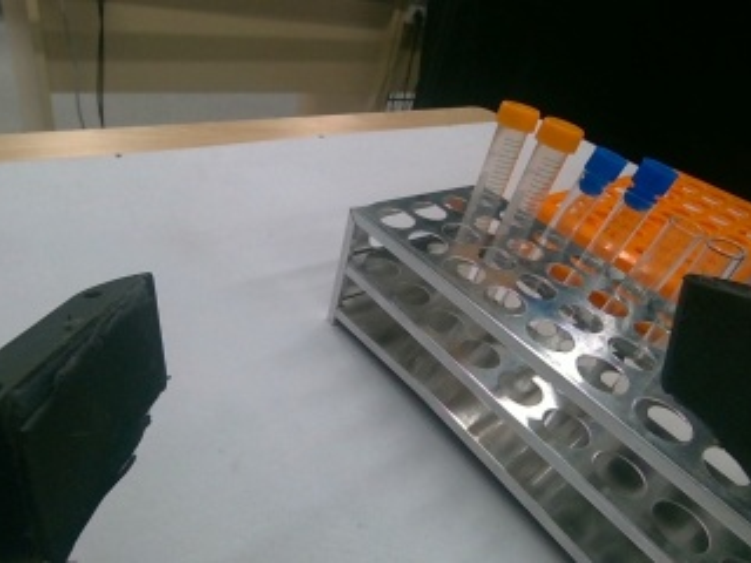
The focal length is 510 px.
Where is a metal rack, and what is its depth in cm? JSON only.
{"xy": [529, 357], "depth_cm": 18.7}
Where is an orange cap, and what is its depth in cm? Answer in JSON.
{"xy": [562, 134], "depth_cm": 24.3}
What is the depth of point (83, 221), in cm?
32.2
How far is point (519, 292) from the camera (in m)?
0.219
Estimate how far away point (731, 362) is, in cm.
8.0
